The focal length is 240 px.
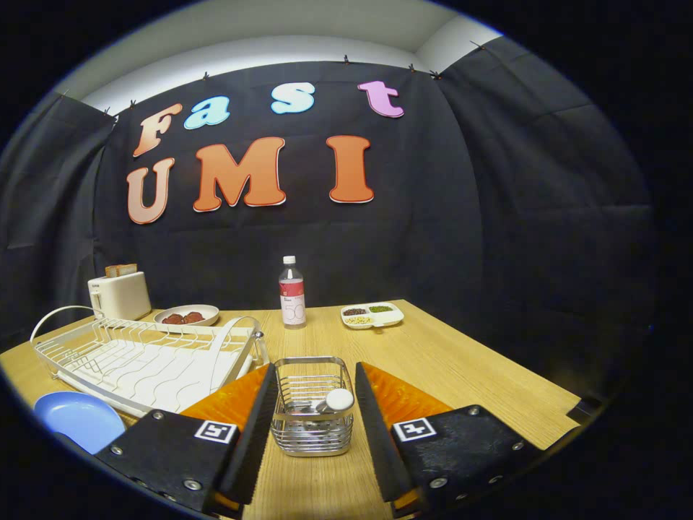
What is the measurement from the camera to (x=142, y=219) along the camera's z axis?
2.250 ft

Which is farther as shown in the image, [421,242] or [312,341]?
[421,242]

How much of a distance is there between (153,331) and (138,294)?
23.5 centimetres

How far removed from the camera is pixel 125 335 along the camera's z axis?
1.182ft

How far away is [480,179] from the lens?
0.75 meters

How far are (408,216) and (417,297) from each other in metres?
0.34

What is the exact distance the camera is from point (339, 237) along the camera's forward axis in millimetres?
786

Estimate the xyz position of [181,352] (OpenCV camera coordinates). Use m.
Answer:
(-0.312, 0.204, 0.340)

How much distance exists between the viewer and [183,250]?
0.72 meters

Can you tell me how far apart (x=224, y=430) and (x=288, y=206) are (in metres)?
0.77

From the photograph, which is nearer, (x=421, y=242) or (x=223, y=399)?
(x=223, y=399)

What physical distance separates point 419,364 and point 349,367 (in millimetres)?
111

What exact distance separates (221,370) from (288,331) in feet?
0.76

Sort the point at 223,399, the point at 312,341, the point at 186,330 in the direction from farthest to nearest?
the point at 312,341 > the point at 186,330 > the point at 223,399

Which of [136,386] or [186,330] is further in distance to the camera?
[186,330]

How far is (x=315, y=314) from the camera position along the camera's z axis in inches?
24.83

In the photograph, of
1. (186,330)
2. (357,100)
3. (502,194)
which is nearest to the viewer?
(186,330)

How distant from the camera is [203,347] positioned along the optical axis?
379 mm

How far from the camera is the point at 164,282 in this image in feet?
2.35

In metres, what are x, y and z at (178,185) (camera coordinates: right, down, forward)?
(-0.629, -0.340, 0.699)

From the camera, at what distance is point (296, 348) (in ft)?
1.39

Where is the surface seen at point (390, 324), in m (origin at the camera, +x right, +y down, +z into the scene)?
(0.104, 0.166, 0.512)

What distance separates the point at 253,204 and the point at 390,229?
47.8cm
